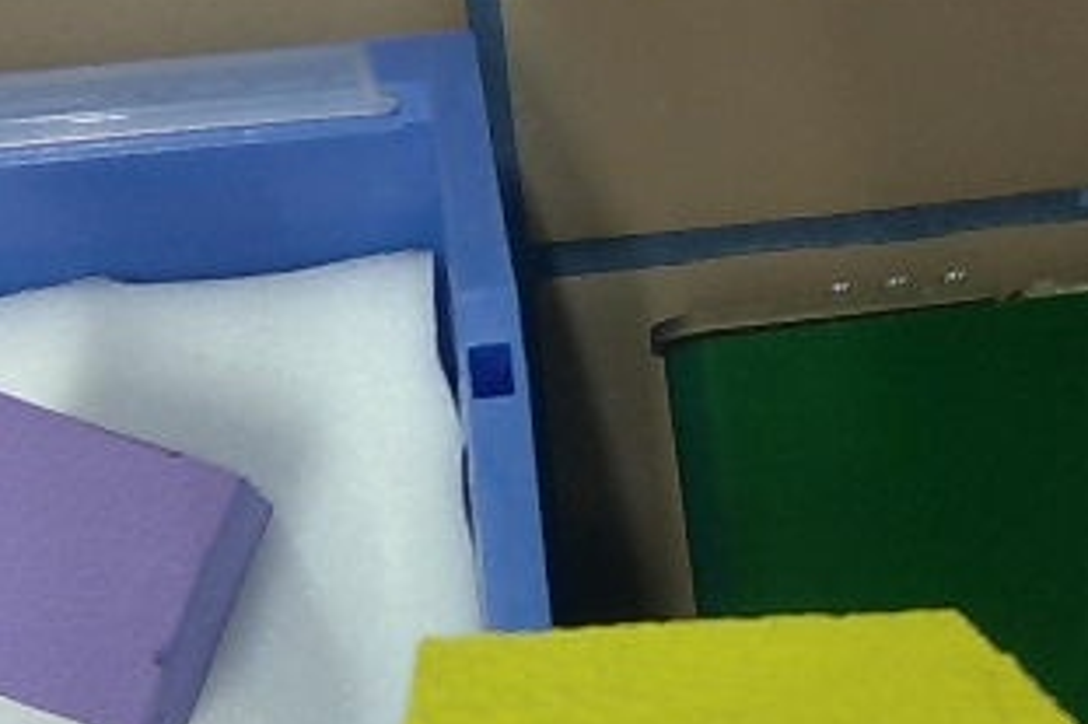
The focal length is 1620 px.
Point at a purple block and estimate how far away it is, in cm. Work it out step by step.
Position in the image: (75, 561)
Edge pixels: (26, 700), (116, 435)
Span in the image = √((116 − 26)² + (700 − 435)²) = 280 px
Real span ≈ 5.7 cm
Depth = focal length × real span / span in the image = 1620 × 5.7 / 280 = 33.0 cm
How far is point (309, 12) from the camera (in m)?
0.43
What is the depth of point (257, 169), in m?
0.36
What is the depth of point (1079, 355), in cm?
36.9
